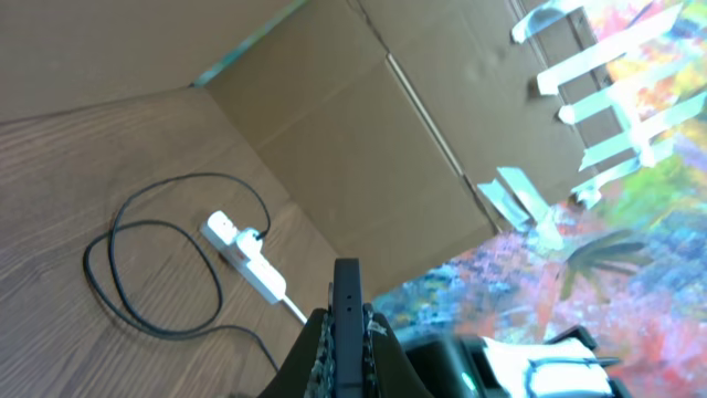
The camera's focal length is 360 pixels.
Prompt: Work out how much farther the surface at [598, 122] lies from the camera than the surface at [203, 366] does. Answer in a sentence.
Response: The surface at [598, 122] is farther by 16.1 inches.

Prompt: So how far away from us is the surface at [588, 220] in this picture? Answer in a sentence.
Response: Its depth is about 40.0 inches.

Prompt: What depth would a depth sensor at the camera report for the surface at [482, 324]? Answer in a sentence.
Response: The surface at [482, 324] sits about 46.5 inches away.

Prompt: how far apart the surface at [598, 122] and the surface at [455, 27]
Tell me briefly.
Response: approx 17.4 inches

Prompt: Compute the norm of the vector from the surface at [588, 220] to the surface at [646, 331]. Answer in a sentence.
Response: The distance is about 19.0 inches.

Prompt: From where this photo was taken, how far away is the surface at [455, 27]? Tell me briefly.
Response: Depth: 33.4 inches.

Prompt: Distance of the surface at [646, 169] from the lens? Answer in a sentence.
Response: Its depth is about 37.4 inches.

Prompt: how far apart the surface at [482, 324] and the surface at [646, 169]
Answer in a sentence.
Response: I'd say 25.7 inches.

